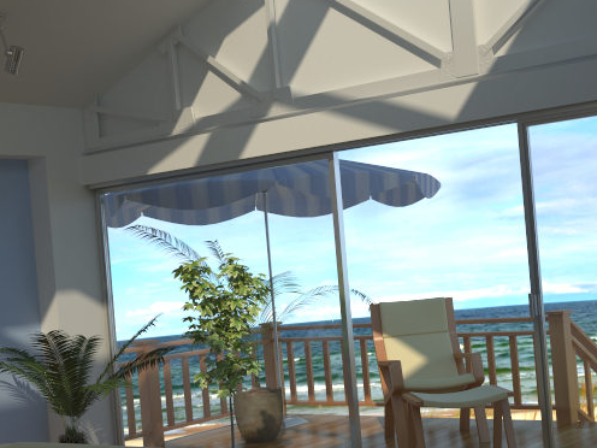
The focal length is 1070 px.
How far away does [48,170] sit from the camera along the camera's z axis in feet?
24.7

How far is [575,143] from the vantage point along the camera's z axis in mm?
5376

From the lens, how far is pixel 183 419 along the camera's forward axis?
733 centimetres

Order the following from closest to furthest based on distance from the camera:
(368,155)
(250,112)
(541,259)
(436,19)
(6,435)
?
(541,259) < (436,19) < (250,112) < (6,435) < (368,155)

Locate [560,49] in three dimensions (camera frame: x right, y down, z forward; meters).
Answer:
(1.34, -0.89, 5.40)

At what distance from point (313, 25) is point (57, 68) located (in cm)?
179

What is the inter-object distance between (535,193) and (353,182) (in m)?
2.33

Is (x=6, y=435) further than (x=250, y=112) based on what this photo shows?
Yes

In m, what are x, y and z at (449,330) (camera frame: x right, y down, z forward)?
(1.13, 0.80, 7.92)

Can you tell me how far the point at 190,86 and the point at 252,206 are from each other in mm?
952

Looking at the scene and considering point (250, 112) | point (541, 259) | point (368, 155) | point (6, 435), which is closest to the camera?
point (541, 259)

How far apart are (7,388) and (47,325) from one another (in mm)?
505

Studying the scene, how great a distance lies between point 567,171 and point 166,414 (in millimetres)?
3443

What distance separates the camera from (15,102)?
7.37 meters

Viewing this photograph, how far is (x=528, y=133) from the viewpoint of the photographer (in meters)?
5.55

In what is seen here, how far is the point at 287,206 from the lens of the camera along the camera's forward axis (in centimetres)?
669

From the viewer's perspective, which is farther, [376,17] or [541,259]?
[376,17]

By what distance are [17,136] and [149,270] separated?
126cm

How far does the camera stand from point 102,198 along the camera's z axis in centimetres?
780

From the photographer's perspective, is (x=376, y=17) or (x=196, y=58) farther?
(x=196, y=58)

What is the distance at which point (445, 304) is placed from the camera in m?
7.96

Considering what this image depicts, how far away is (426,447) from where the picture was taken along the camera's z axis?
7177 millimetres

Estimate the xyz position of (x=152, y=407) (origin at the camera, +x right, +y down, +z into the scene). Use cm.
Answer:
(-102, 129, 752)
